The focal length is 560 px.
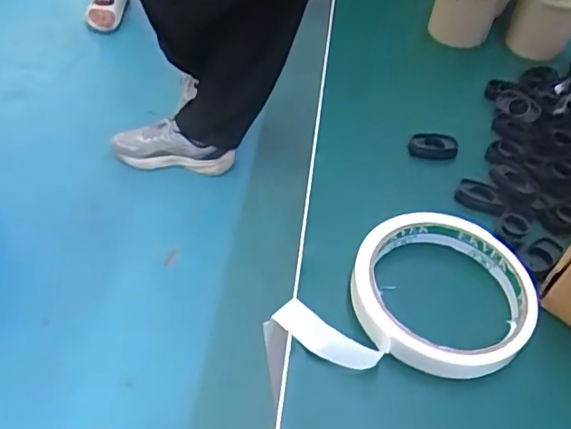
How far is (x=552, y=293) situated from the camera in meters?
0.292

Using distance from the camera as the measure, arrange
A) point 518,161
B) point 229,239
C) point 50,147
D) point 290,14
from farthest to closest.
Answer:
point 50,147, point 229,239, point 290,14, point 518,161

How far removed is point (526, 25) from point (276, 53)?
725 mm

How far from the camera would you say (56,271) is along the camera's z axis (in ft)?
3.865

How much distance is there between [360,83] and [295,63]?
0.743m

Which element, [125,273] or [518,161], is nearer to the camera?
[518,161]

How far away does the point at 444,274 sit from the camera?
320 mm

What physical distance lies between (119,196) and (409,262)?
3.446 feet

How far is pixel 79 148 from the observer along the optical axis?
4.331ft

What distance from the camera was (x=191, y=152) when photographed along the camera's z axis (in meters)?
1.253

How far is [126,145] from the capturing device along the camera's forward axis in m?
1.272

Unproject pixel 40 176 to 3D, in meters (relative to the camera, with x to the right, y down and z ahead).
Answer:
(-0.564, -0.088, 1.291)

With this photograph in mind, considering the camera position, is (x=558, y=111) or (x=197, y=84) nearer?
(x=558, y=111)

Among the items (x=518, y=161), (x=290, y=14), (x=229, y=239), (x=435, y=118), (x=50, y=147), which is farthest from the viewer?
(x=50, y=147)

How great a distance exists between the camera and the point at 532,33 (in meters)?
0.462

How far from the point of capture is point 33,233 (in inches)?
47.92

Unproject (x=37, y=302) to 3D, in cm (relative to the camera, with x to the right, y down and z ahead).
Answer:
(-49.7, 17.7, 112.6)

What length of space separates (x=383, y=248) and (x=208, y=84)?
3.308 ft

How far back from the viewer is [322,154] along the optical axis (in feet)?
1.236

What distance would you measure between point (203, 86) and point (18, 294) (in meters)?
0.585

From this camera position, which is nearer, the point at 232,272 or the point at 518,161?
the point at 518,161

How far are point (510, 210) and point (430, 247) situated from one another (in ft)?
0.188

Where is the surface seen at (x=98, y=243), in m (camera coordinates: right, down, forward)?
(-0.406, 0.062, 1.223)
